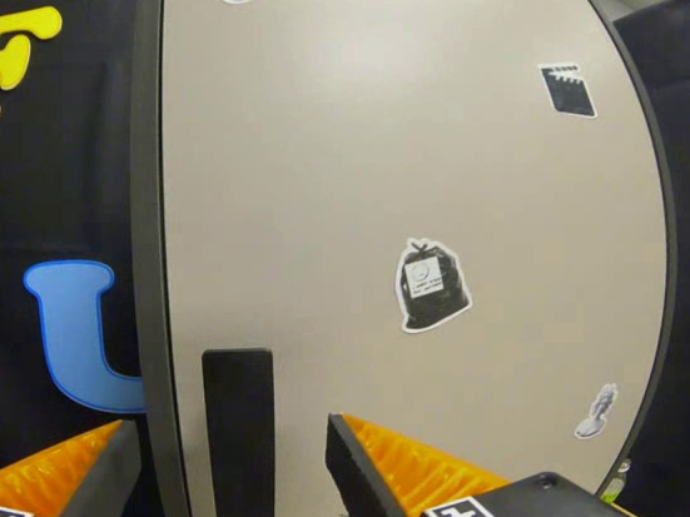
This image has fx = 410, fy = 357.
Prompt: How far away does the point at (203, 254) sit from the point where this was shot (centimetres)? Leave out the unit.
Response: 18.4

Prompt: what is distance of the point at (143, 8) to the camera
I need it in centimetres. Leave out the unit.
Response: 17.1

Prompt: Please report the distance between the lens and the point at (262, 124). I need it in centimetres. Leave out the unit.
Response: 18.9

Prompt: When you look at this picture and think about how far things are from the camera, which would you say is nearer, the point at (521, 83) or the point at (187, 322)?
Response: point at (187, 322)

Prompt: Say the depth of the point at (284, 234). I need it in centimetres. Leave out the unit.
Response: 19.3

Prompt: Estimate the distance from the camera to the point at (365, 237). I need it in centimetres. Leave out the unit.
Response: 20.2

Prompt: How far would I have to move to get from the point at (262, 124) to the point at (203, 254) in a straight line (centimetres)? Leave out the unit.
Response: 7.9

